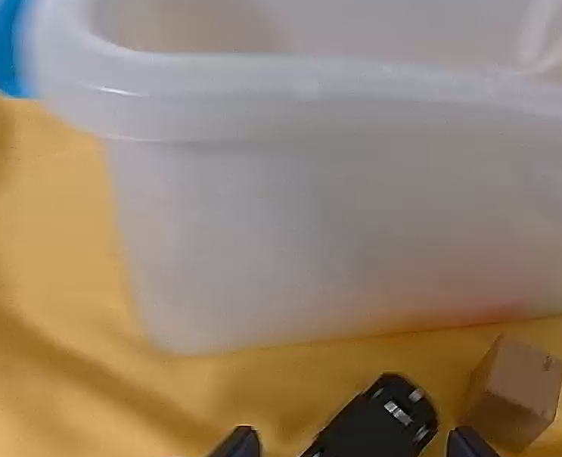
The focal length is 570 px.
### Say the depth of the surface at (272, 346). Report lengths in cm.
around 20 centimetres

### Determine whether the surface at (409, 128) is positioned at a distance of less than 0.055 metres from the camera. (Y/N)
N

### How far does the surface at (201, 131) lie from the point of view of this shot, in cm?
around 9 centimetres

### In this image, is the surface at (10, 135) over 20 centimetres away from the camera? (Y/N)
Y

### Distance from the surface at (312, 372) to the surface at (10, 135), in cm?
around 17 centimetres

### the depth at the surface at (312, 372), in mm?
around 197 millimetres

